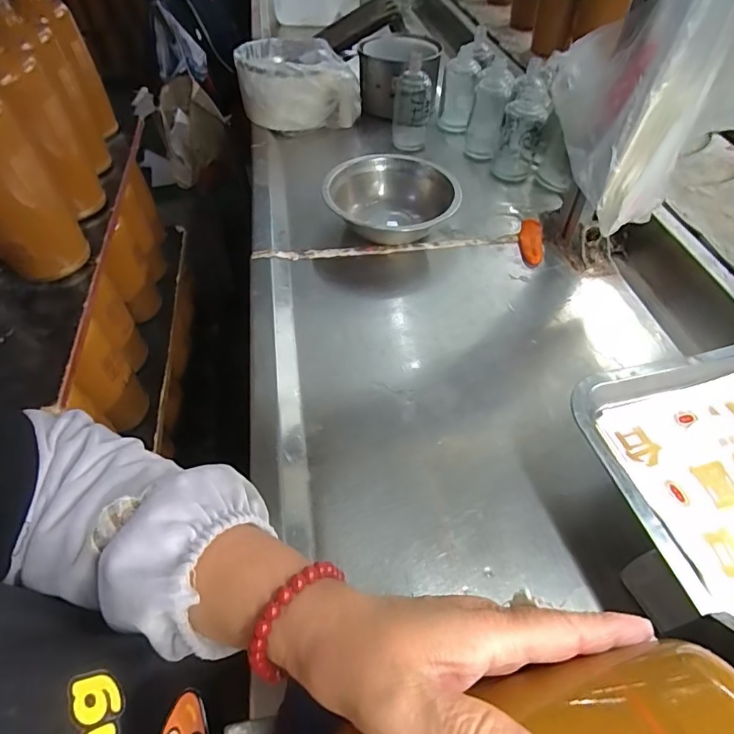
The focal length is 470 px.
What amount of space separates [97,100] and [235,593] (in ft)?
2.238

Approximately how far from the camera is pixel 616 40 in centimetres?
38.9

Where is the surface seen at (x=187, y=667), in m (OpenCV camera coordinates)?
(-0.103, 0.173, 0.269)

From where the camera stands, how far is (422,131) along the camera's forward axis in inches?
28.63

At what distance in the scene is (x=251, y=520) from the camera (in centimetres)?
25.6

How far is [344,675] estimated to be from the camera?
0.571 feet

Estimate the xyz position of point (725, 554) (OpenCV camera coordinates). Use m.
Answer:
(0.213, 0.111, 0.278)

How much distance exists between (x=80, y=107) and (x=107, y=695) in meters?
0.666

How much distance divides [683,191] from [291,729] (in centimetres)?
70.4

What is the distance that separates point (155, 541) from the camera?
0.228 m

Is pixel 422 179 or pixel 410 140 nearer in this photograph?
pixel 422 179

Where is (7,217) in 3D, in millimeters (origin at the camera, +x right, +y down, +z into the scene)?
(-335, -139, 435)

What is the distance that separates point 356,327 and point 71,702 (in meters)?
0.459

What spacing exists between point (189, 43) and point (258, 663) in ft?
3.979

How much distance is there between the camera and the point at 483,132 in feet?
2.404

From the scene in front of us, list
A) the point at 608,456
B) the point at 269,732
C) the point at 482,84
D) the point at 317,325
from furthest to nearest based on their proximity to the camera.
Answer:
the point at 482,84 > the point at 317,325 > the point at 608,456 > the point at 269,732

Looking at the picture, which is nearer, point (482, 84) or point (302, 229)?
point (302, 229)

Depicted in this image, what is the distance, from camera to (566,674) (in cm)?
19.0

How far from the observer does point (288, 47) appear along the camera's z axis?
770mm

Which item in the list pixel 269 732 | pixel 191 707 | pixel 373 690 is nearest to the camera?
pixel 373 690

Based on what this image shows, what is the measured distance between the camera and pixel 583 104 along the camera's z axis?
16.53 inches

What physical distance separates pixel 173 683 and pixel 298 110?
28.75 inches

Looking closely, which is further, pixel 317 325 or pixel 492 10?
pixel 492 10
